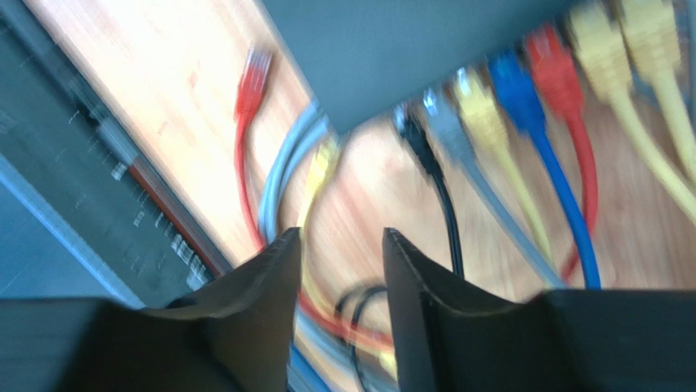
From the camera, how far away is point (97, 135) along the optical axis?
26.1cm

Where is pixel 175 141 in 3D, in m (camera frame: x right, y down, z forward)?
(-0.115, -0.035, 0.239)

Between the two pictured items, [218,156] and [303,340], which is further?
[303,340]

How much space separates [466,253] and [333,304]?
4.52 inches

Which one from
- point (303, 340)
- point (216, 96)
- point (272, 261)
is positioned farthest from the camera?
point (303, 340)

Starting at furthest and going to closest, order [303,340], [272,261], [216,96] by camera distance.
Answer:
1. [303,340]
2. [216,96]
3. [272,261]

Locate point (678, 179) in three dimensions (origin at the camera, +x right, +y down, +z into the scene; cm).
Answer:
(13.8, -0.6, 14.4)

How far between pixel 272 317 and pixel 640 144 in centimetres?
15.4

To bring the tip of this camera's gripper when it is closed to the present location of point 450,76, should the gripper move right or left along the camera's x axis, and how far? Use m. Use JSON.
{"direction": "right", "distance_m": 0.041}

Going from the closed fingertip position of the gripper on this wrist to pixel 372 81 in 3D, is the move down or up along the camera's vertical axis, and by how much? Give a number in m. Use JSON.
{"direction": "up", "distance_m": 0.062}

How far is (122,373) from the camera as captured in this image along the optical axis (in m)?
0.04

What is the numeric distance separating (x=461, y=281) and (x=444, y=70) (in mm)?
81

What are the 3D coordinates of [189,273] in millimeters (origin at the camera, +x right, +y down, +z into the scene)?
(-136, 71, 309)

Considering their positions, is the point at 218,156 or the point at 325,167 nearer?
the point at 325,167

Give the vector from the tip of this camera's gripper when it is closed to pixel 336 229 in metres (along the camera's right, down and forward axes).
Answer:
(-0.005, 0.006, 0.087)

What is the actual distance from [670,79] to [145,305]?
16.46 inches

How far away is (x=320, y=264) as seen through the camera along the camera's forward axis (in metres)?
0.26

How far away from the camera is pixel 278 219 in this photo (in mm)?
245

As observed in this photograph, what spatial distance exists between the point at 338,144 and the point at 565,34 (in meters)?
0.12

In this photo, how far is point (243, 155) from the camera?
0.727ft

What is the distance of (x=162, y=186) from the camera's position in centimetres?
26.6

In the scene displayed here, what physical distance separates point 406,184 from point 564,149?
0.262 ft

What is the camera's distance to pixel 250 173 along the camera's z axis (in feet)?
0.77

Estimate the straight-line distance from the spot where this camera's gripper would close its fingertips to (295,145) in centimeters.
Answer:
7.6

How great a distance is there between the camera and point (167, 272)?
316 mm

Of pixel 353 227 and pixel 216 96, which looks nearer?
pixel 216 96

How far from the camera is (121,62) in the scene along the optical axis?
21.9cm
